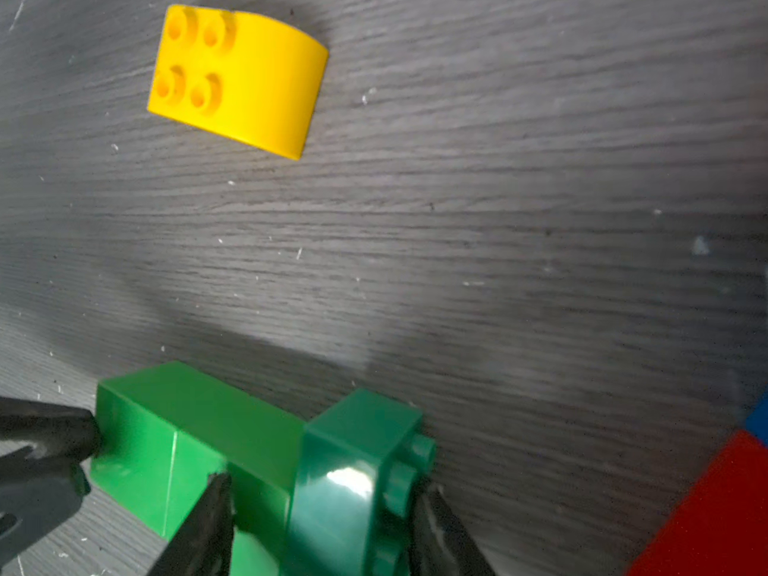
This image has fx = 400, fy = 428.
Question: The long green lego brick at [182, 424]: lateral and vertical shift needed to align the TCP, in inches? Format: JSON Positive means right and up.
Answer: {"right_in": -1.6, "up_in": 0.1}

Question: From where this photo was taken, how far away is the long green lego brick at [182, 424], in inches? Format: JSON
Answer: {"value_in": 4.3}

